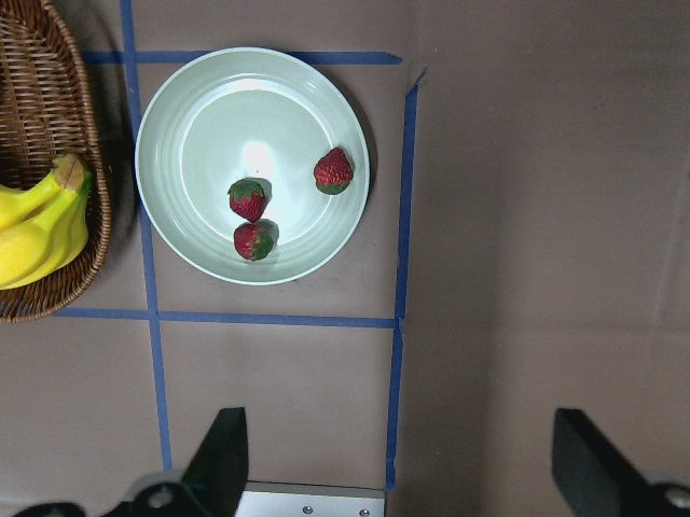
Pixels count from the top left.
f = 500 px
how far ahead of the gripper tips is the basket @ x=43, y=162 along its axis
(Unit: centimeters) Answer in JSON. Answer: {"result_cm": 29.7}
Robot, how far up or down in your own frame do you need to shift to line up with the basket @ x=43, y=162 in centimeters? Answer in JSON. Count up as positive. Answer: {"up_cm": 11.2}
Which direction and how far sideways to align the fingertips with the basket @ x=43, y=162 in centimeters? Answer in JSON. Count right as positive. Answer: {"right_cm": -28.6}
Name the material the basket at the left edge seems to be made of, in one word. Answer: Wicker
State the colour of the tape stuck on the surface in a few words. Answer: Blue
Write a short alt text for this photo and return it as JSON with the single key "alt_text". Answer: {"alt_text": "Top-down view of three strawberries on a round plate beside a basket of bananas, with dark gripper fingers at the bottom edge."}
Looking down from my wrist, is the plate @ x=217, y=120 off to my left? Answer in JSON. Answer: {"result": true}
